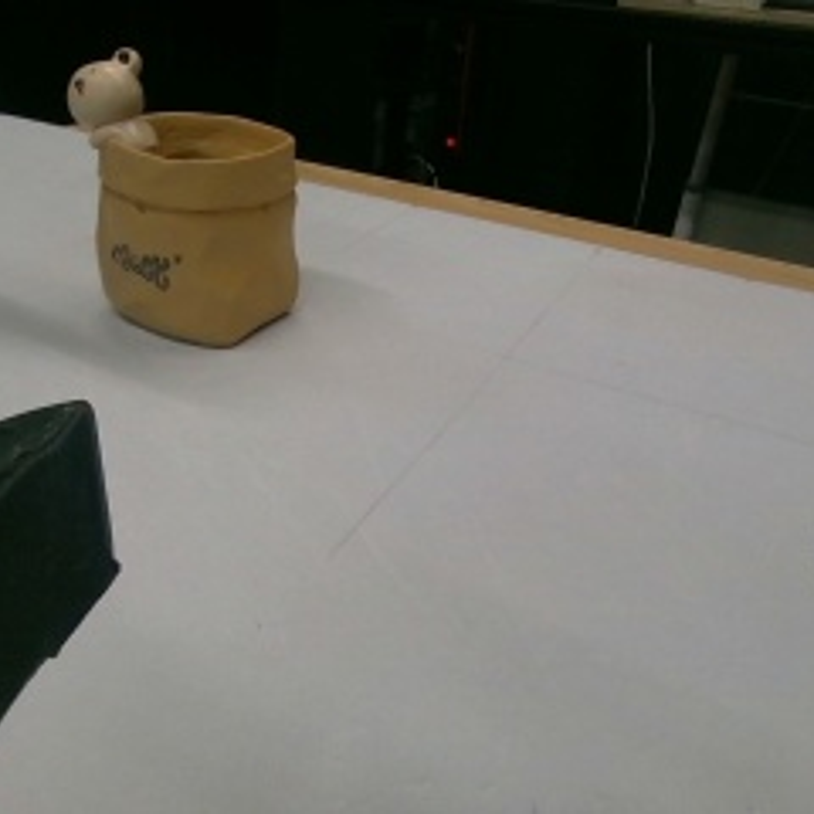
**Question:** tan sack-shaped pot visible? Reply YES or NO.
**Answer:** YES

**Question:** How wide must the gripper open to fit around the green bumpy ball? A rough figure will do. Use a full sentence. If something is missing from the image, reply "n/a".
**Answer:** n/a

